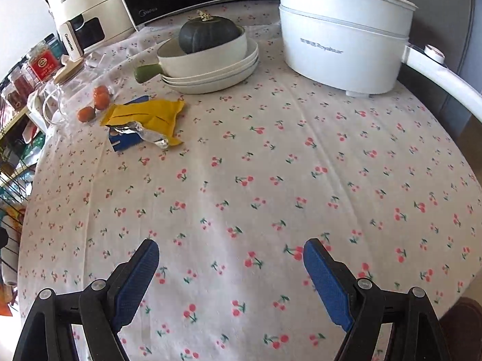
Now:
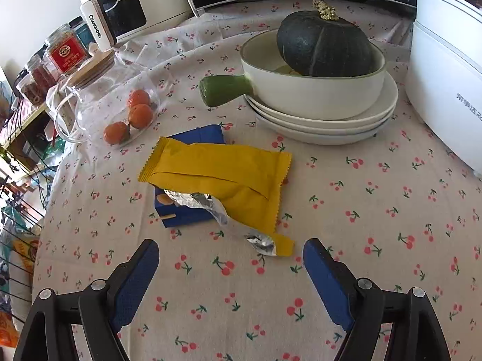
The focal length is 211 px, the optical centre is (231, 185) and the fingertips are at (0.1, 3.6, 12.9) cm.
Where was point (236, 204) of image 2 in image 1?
[149, 125]
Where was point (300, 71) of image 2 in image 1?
[188, 52]
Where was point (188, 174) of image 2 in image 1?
[125, 115]
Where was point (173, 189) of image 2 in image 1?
[118, 124]
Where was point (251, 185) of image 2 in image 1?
[158, 115]
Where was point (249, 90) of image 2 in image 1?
[161, 71]
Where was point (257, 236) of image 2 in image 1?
[159, 138]
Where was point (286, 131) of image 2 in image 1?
[181, 87]
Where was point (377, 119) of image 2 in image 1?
[237, 66]
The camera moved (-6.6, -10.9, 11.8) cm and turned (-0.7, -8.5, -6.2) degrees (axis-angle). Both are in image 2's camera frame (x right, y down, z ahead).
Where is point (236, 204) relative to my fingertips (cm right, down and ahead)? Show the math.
Match in image 1: (149, 125)
Lens distortion: too large to triangulate
Depth ~ 15.6 cm
Right of the camera = (x - centre x) * depth / focal length = (236 - 231) * 15.6 / 211 = 0.4 cm
Down from the camera = (y - centre y) * depth / focal length = (204 - 185) * 15.6 / 211 = 1.4 cm
Offset = (right, down, depth) - fingertips = (0.4, 1.4, 15.6) - (0.1, 3.6, 12.9) = (0.3, -2.2, 2.7) cm
Would the fingertips close on that exact spot? no
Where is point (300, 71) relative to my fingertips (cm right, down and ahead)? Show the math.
Match in image 1: (188, 52)
Lens distortion: too large to triangulate
Depth ~ 16.9 cm
Right of the camera ~ 6.4 cm
Down from the camera ~ -10.7 cm
Offset = (right, down, depth) - fingertips = (6.4, -10.7, 16.9) - (0.1, 3.6, 12.9) = (6.3, -14.3, 4.0) cm
Would the fingertips close on that exact spot? no
